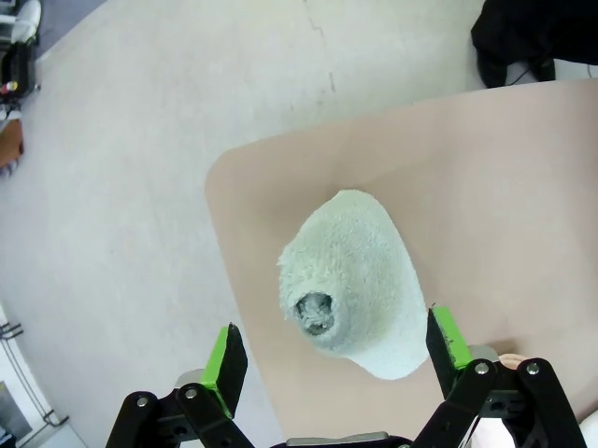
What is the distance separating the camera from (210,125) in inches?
46.25

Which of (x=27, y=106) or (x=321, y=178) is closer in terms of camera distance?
(x=321, y=178)

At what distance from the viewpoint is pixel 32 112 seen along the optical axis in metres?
1.321

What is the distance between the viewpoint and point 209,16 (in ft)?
3.515

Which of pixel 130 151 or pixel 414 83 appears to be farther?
pixel 130 151

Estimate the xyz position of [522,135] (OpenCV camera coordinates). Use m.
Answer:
(0.214, -0.089, 0.256)

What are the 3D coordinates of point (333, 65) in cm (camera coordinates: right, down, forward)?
(14.0, -56.4, 105.8)

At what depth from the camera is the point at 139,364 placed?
1587 millimetres

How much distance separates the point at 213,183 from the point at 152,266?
1234 mm

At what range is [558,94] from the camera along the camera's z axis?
0.238 m

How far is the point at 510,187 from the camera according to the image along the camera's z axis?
0.270 m

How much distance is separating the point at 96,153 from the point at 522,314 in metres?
1.563

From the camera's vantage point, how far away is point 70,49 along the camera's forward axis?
1.209m

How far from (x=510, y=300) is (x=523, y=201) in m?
0.104

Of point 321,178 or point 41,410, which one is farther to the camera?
point 41,410

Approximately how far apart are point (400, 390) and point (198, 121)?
1.127m

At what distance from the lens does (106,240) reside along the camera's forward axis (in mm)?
1409
